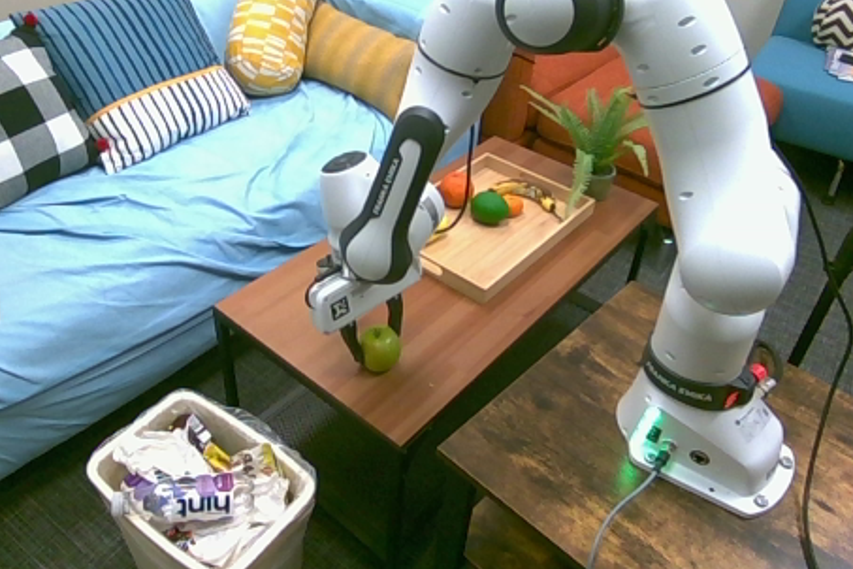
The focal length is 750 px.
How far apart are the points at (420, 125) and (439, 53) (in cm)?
8.4
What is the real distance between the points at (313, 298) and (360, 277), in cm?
7.6
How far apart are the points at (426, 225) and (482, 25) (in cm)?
28.4
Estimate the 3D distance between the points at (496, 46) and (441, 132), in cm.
11.4
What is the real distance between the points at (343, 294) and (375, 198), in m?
0.24
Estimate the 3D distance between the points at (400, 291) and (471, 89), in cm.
41.9
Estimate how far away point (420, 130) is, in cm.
87.4
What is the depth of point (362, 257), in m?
0.96
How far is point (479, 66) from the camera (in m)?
0.85
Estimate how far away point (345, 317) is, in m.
1.13
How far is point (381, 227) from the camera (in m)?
0.94
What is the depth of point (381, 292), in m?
1.16
